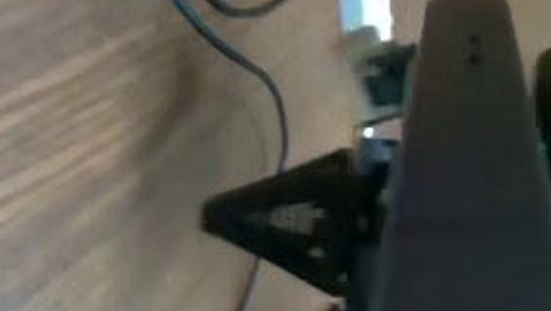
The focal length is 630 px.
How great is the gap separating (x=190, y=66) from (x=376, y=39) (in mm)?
130

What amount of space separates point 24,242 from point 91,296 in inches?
2.14

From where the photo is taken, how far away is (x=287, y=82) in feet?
1.577

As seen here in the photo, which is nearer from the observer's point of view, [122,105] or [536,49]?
[122,105]

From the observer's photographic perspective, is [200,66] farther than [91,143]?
Yes

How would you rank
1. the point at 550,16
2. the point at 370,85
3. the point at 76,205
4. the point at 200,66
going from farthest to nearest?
the point at 550,16
the point at 200,66
the point at 76,205
the point at 370,85

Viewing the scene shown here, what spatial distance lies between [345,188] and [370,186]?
1.2 cm

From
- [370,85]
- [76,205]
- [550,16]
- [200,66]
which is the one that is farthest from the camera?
[550,16]

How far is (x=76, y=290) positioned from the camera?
323 mm

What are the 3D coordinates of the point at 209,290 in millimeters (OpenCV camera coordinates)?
(-43, 91, 433)

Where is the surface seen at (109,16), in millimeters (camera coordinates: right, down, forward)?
(-72, -62, 316)

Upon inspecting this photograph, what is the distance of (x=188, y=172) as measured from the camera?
0.390 m

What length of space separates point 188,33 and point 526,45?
0.607 meters

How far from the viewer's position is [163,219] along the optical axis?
0.376 m

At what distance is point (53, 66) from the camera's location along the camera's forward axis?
29.2cm

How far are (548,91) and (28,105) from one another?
0.212 m

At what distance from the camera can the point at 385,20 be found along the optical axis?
1.839 feet

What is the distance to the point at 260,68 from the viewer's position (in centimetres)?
44.0

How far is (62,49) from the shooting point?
0.295 meters

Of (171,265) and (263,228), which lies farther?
(171,265)

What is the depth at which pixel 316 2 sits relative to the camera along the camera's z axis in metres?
0.500

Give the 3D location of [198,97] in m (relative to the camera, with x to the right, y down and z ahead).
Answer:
(-0.042, -0.032, 0.385)

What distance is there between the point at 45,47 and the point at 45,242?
0.084 meters
